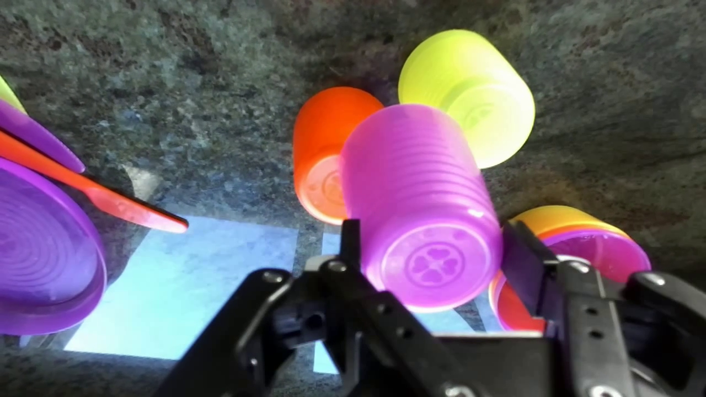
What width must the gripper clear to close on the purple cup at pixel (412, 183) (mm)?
52 mm
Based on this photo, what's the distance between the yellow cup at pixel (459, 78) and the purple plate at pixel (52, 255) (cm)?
36.5 cm
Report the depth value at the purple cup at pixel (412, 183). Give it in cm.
15.2 cm
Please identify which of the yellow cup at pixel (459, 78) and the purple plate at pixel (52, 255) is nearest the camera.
The yellow cup
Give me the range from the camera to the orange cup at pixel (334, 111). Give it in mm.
258 mm
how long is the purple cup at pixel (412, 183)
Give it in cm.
9.4 cm
